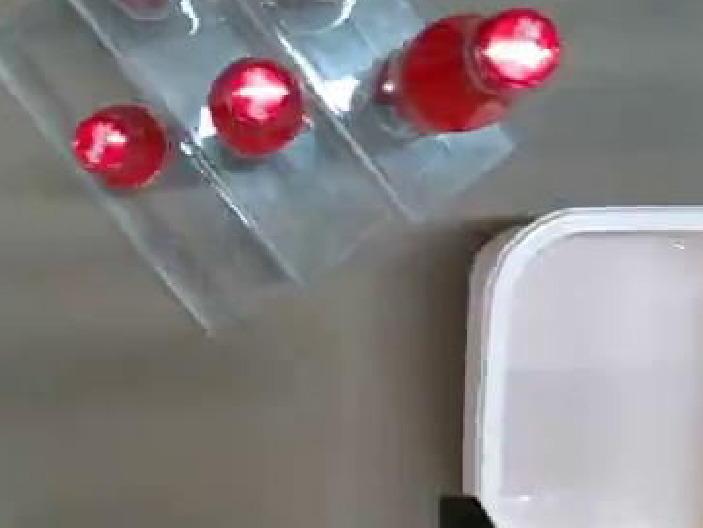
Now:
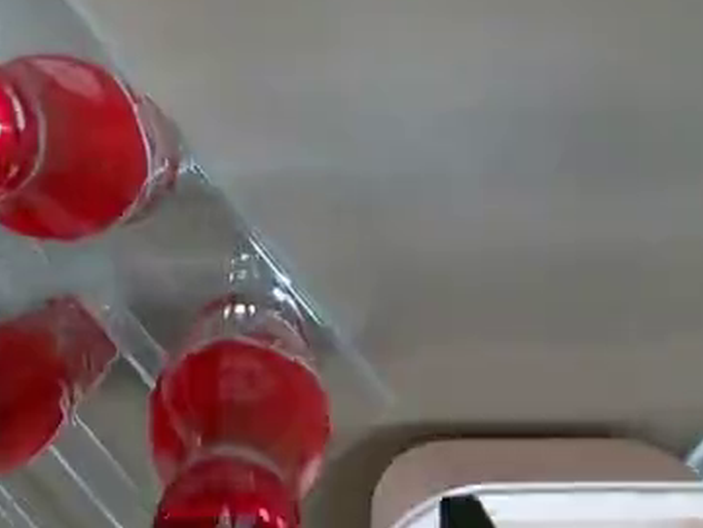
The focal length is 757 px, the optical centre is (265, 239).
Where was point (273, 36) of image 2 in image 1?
out of view
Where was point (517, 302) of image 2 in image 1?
[586, 117]
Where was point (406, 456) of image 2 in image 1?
[498, 236]
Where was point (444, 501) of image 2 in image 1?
on the gripper
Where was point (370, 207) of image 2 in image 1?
hidden
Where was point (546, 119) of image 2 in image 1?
out of view
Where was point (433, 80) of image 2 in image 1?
out of view
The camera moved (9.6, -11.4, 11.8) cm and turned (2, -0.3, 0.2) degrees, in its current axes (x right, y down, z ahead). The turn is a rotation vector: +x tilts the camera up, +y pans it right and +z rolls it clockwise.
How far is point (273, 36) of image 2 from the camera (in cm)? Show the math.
Match in image 1: out of view, so can't triangulate
Estimated depth: about 45.3 cm
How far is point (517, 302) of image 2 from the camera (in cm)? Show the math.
Match in image 1: (586, 117)
Lens distortion: small
With the camera's turn undone = (586, 117) rotated by (-2, 0.3, -0.2) degrees = (589, 143)
Shift in y = 143 - 302 = -159 px
Pixels from centre = 143 - 239 = -96 px
Depth = (focal length * move down - pixels from centre * move ahead) / shift = (757 * (-11.4) - (-96) * 11.8) / (-159) = (-8629.8 - (-1132.8)) / (-159) = -7497 / (-159) = 47.2 cm
